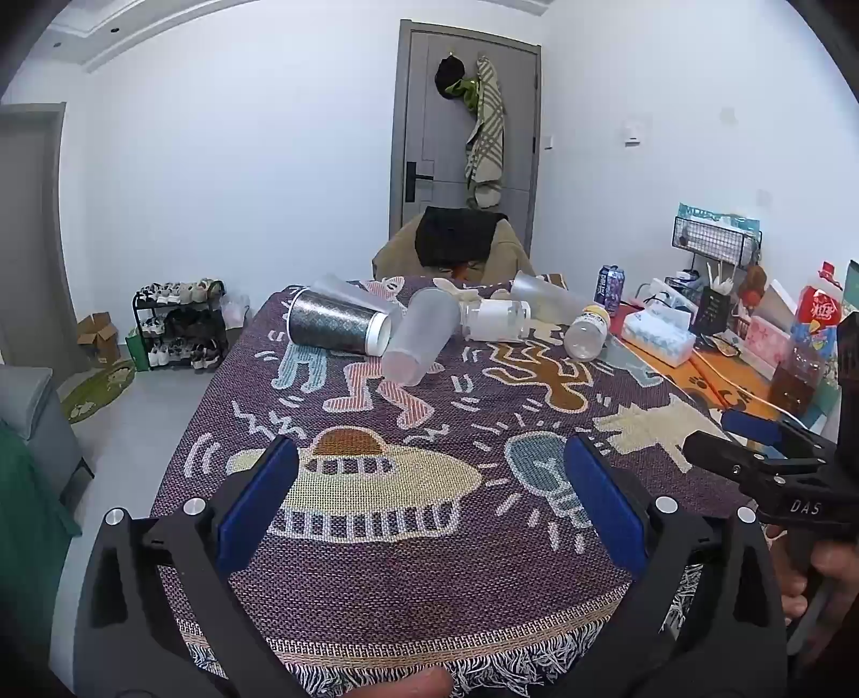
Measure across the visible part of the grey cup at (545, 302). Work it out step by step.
True span: about 7.6 cm
Endpoints: (537, 319), (554, 284)
Span in the image = sqrt((554 - 537)^2 + (319 - 284)^2) = 39 px
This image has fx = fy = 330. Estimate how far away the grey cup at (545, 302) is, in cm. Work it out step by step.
Depth = focal length * true span / span in the image = 330 * 7.6 / 39 = 64.3 cm
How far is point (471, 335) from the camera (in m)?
0.520
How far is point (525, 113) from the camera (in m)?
1.601
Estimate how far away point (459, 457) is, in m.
0.303
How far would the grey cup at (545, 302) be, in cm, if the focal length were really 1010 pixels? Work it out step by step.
Depth = focal length * true span / span in the image = 1010 * 7.6 / 39 = 196.8 cm
